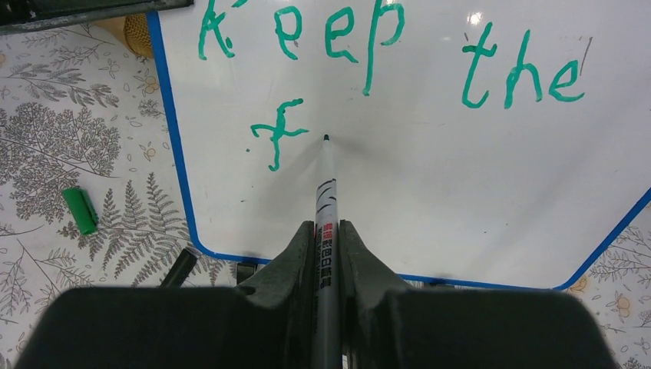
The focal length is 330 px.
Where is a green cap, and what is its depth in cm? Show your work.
Pixel: (75, 196)
Opposite edges: (72, 188), (92, 232)
Size in pixels = √((92 − 72)² + (232 − 188)²) = 48 px
Physical size ≈ 4.1 cm
Distance = focal length × physical size ÷ size in pixels = 330 × 4.1 ÷ 48 = 28.2 cm
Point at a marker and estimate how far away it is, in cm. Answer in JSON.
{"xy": [326, 340], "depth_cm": 9.2}
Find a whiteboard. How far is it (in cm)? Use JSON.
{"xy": [494, 184], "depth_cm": 21.0}
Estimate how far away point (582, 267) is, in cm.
24.9
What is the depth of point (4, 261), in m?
0.271
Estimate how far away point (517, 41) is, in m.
0.159
